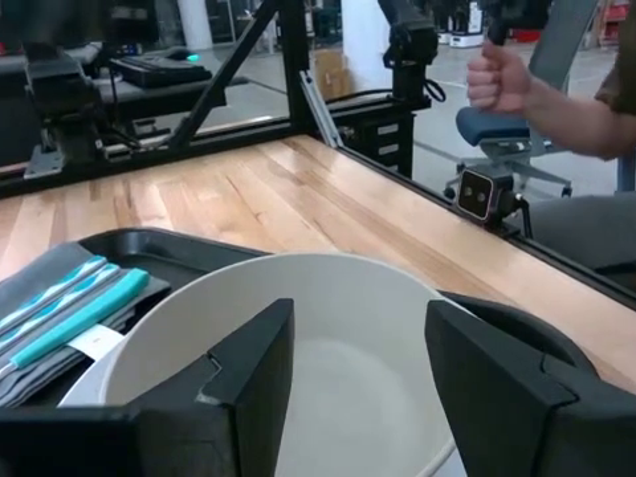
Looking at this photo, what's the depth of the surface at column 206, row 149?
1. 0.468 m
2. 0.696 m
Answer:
2.
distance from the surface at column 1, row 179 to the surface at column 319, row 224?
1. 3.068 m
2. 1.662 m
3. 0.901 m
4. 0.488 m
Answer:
4.
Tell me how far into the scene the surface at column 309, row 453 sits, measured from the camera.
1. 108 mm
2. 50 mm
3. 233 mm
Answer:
3.
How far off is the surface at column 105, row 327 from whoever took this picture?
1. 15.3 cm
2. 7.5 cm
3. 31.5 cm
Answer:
3.
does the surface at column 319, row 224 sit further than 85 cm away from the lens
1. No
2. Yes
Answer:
1.
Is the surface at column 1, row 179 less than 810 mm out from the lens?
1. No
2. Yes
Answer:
2.
